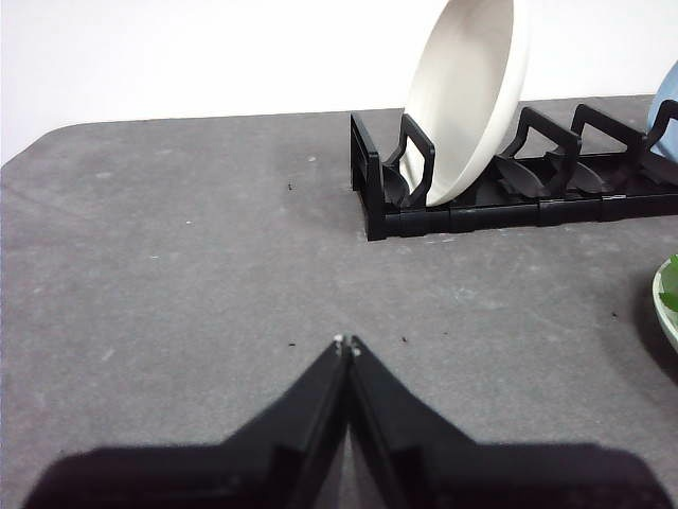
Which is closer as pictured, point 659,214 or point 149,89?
point 659,214

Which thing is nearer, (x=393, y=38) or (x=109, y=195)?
(x=109, y=195)

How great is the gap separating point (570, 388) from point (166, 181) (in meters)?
0.432

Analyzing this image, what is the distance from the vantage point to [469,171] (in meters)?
0.360

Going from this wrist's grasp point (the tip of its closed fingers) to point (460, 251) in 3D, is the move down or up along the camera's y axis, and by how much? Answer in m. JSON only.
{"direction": "up", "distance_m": 0.032}

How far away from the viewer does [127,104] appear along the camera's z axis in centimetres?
69.9

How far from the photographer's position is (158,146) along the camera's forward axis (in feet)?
2.001

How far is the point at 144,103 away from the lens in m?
0.701

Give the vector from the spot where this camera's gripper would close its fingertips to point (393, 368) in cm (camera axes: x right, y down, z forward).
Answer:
(2.7, 3.8, 16.5)

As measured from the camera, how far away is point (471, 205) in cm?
42.3

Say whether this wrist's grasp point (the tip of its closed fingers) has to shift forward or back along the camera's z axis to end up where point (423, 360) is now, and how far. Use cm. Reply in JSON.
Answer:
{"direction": "forward", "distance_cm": 17.1}

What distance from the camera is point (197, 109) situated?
28.11 inches

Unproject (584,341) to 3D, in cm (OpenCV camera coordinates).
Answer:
(15.0, 5.5, 30.5)

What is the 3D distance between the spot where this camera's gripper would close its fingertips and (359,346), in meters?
0.007

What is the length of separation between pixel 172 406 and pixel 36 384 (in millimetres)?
86

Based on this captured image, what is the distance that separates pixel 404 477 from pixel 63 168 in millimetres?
606

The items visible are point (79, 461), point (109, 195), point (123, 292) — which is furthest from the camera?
point (109, 195)

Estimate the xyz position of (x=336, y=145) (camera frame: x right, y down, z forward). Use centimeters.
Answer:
(-1.3, -13.8, 60.5)

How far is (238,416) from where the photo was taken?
0.260m

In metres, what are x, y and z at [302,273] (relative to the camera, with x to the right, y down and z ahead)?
(-0.035, 0.014, 0.372)

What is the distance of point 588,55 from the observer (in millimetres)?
742

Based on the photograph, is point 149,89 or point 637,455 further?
point 149,89

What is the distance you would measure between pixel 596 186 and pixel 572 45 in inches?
15.86

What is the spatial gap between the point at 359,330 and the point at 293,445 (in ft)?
0.793

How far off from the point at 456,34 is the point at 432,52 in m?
0.029

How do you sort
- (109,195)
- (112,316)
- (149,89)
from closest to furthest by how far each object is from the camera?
(112,316) < (109,195) < (149,89)

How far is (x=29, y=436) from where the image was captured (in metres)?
0.252
